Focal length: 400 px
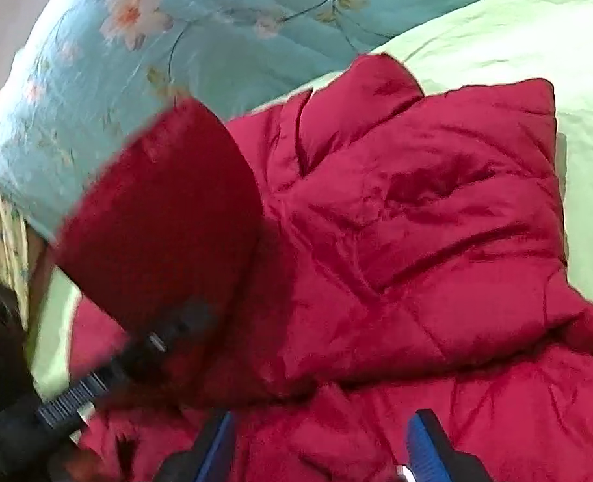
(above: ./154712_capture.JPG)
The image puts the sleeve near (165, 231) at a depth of 20.1 cm.
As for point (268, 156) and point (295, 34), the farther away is point (295, 34).
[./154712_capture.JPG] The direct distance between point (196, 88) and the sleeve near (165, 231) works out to 38.0 cm.
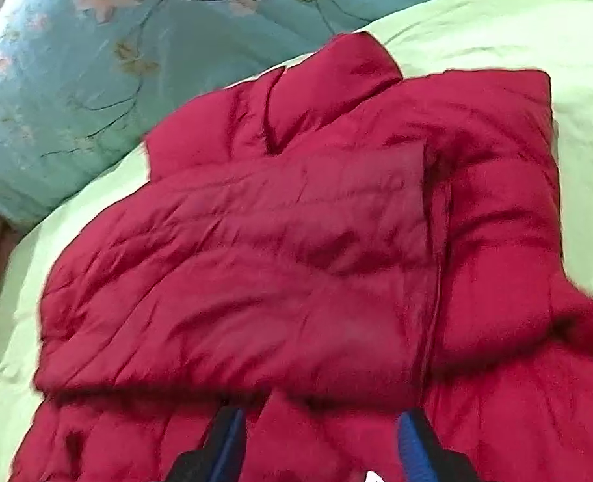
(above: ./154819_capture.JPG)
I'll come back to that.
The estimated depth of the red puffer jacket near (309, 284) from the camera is 17.5 cm.
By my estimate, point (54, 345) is 30.2 cm from the camera.
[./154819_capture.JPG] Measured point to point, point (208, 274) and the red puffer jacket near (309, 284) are 5.6 cm apart.
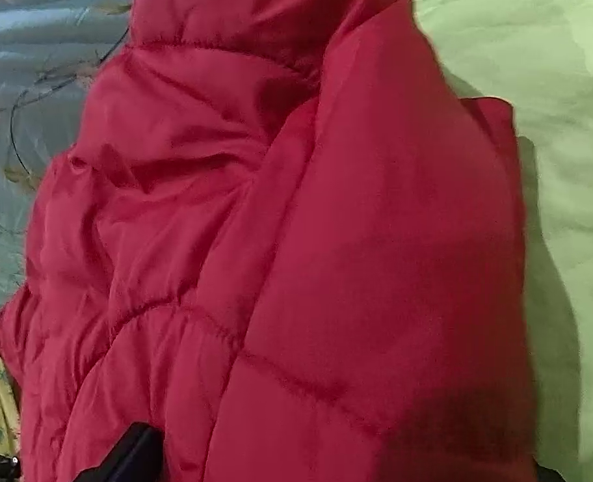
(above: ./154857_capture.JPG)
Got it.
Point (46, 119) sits 34.0 cm from the camera.
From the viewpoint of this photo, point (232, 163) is 11.4 cm away.
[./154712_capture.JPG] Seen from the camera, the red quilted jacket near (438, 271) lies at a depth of 19.1 cm.
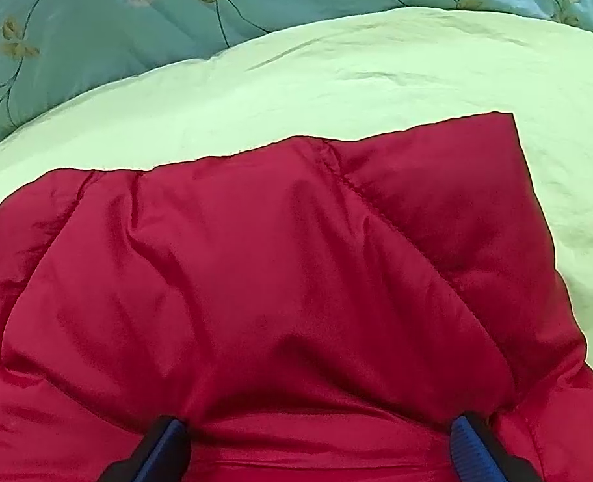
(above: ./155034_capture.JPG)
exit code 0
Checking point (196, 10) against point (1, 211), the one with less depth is point (1, 211).
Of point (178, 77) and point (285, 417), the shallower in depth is point (285, 417).
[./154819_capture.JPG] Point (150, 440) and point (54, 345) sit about 16.1 cm from each other.
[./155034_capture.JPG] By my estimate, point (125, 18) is 36.4 cm from the camera.
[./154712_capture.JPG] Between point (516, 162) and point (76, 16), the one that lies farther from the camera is point (76, 16).
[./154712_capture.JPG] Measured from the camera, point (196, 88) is 51.2 cm away.
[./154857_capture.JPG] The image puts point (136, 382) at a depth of 10.6 cm.
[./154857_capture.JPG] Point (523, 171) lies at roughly 10.6 cm from the camera.
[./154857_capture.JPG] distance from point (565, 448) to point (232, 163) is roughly 11.8 cm
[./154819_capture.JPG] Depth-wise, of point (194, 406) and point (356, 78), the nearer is point (194, 406).
